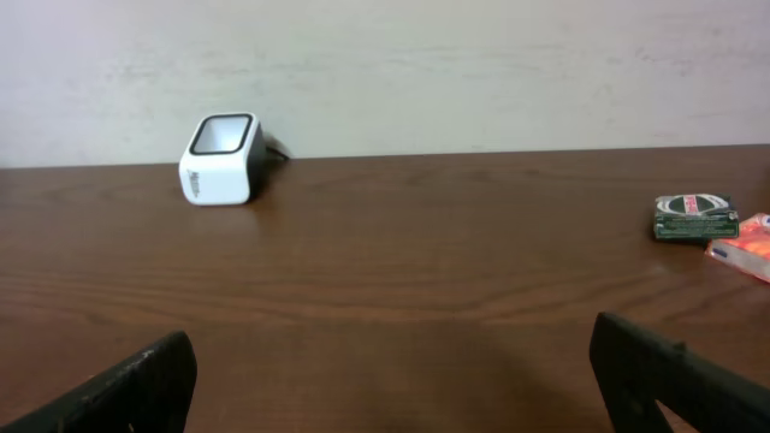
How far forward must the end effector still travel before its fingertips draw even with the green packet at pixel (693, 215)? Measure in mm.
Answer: I'd say 264 mm.
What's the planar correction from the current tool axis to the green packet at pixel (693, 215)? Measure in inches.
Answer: Go 11.6 in to the right and 3.2 in down.
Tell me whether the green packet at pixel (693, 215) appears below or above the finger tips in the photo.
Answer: In the photo, the green packet at pixel (693, 215) is above the finger tips.
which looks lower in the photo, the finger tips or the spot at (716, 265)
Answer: In the photo, the finger tips appear lower than the spot at (716, 265).
